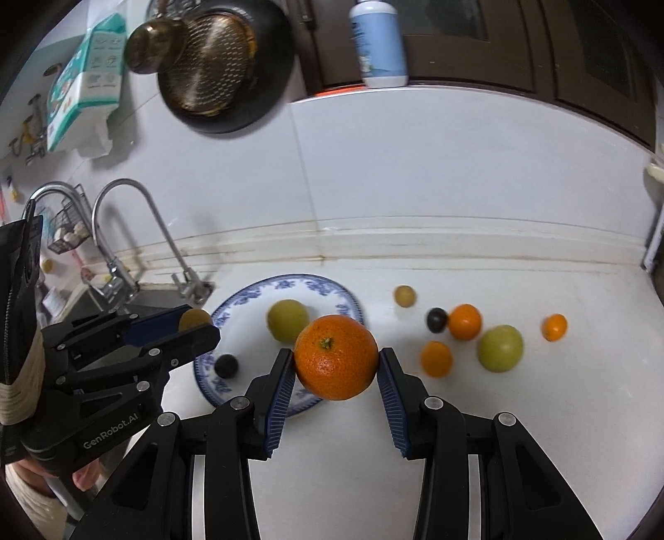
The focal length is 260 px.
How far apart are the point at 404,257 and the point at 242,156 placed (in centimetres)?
29.3

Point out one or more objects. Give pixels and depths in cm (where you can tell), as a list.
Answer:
- white counter (540, 416)
- green apple-like fruit (500, 348): 19.9 cm
- large orange (336, 356): 10.3 cm
- small tan fruit (405, 295): 29.6 cm
- dark plum-like fruit (437, 320): 26.0 cm

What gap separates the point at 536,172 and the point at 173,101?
524 mm

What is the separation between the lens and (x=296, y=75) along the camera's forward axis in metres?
0.27

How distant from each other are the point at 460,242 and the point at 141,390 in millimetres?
394

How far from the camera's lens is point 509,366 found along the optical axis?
196 millimetres

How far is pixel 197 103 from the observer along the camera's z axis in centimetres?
23.7

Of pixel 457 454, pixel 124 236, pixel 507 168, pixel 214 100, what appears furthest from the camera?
pixel 124 236

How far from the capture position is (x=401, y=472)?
0.17 meters

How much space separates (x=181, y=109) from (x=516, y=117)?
44.8cm

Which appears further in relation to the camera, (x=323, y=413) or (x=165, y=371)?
(x=323, y=413)

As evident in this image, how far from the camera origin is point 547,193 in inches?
10.42

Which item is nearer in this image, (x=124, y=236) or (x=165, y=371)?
(x=165, y=371)

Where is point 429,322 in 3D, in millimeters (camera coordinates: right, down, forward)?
(103, 40, 266)

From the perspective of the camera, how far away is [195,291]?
1.325ft

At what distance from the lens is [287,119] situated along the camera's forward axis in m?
0.28

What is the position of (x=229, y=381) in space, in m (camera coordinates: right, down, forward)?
(-0.120, 0.108, 0.256)

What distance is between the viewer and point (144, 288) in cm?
49.3
